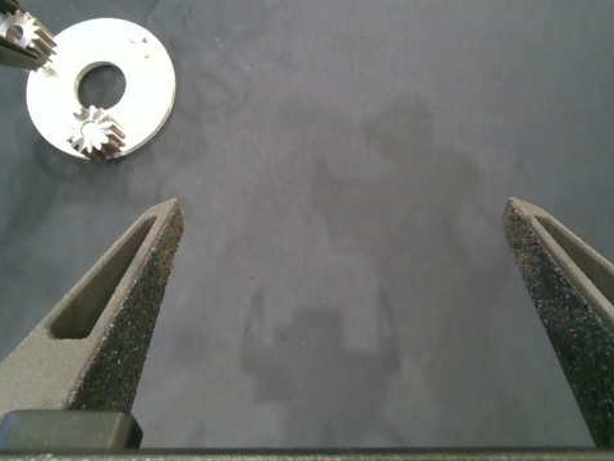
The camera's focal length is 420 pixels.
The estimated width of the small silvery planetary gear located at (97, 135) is 2.0 inches.
